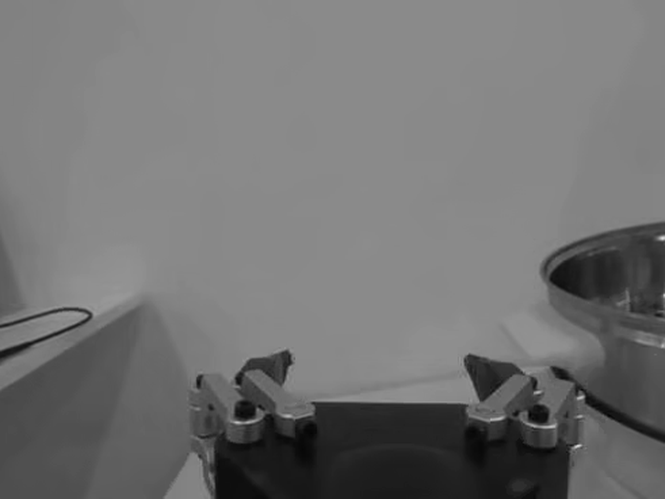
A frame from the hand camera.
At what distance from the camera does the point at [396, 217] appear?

around 62.3 cm

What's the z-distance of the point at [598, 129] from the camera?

around 56.8 cm

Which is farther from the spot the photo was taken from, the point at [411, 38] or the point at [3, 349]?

the point at [411, 38]

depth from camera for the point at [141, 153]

around 66.0 cm

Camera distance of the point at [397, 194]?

around 61.8 cm

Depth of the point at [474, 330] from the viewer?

around 63.2 cm

